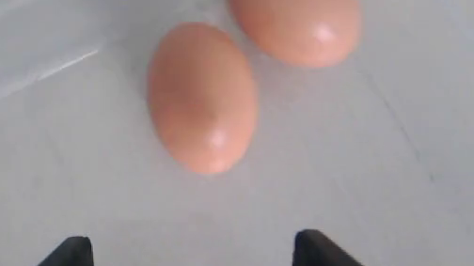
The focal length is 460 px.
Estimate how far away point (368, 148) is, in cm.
20.8
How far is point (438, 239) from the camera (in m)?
0.203
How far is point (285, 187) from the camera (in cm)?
20.3
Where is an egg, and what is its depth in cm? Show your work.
Pixel: (201, 84)
Endpoints: (202, 23), (202, 173)
Span in the image = 173 - 23 = 150 px
True span: about 6.1 cm
Distance = focal length * true span / span in the image = 460 * 6.1 / 150 = 18.7 cm
